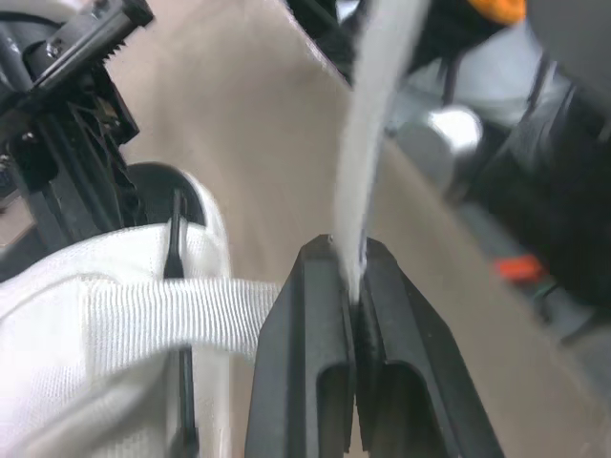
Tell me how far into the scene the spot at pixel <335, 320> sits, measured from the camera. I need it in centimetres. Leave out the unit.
6.4
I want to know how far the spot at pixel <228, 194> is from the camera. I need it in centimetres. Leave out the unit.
18.0
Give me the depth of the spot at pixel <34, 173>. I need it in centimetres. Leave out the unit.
11.8
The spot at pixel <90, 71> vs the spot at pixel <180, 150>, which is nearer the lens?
spot at pixel <90, 71>
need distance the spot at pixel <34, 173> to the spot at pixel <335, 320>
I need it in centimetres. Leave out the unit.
11.2
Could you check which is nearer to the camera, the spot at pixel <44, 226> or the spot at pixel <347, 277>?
spot at pixel <347, 277>
